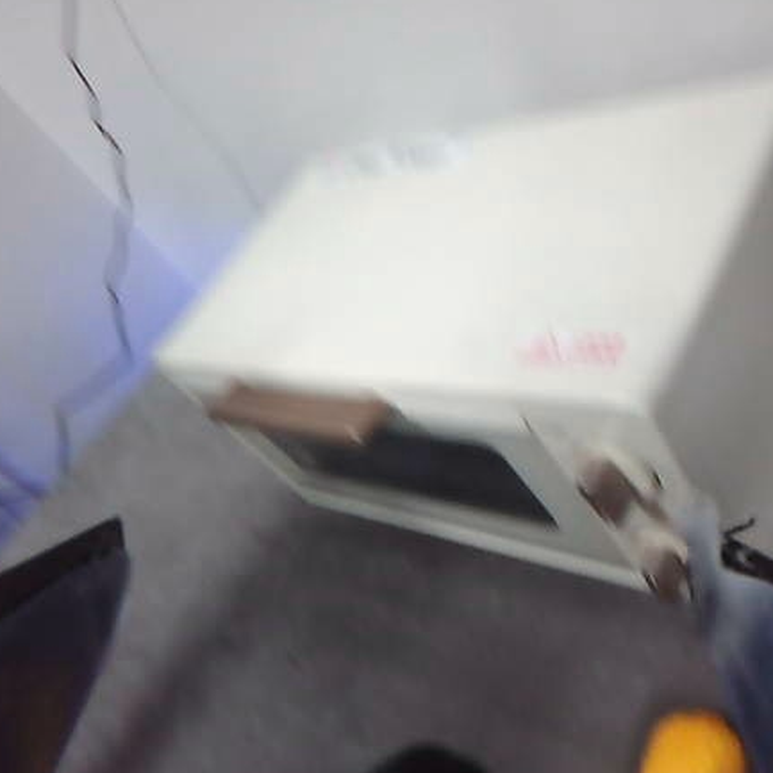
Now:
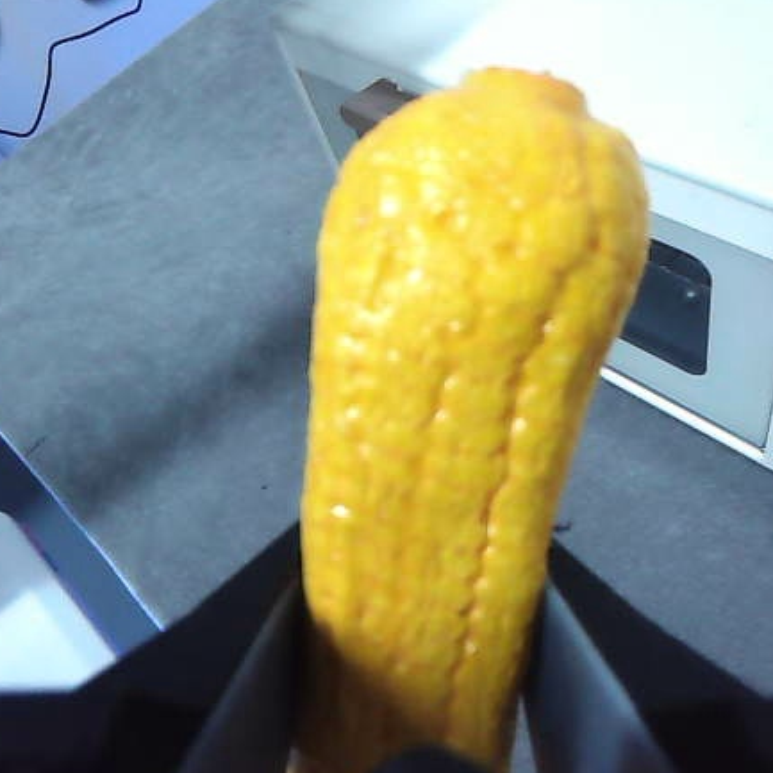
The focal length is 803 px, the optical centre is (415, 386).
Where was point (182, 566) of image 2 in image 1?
out of view
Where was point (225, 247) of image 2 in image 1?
[200, 534]
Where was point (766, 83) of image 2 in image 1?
[477, 302]
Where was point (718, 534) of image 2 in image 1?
[640, 666]
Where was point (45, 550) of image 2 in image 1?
out of view
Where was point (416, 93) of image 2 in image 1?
[258, 381]
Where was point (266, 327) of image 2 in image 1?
[240, 594]
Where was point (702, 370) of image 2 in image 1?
[554, 524]
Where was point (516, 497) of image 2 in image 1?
moved
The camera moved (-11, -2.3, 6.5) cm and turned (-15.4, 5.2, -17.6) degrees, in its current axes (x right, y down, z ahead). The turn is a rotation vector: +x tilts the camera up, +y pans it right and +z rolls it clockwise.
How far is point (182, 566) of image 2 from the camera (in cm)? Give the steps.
Match in image 1: out of view, so can't triangulate
Depth ≈ 49.2 cm
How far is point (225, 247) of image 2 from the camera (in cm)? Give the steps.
Match in image 1: (200, 534)
Lens distortion: small
Corrected for the turn = (200, 534) rotated by (15.4, -5.2, 17.6) degrees = (118, 235)
Parallax in x = 118 - 225 = -107 px
Pixels from centre = 118 - 415 = -297 px
Depth = (focal length × move right - pixels from centre × move ahead) / parallax = (803 × (-11) - (-297) × 6.5) / (-107) = (-8833 - (-1930.5)) / (-107) = -6902.5 / (-107) = 64.5 cm
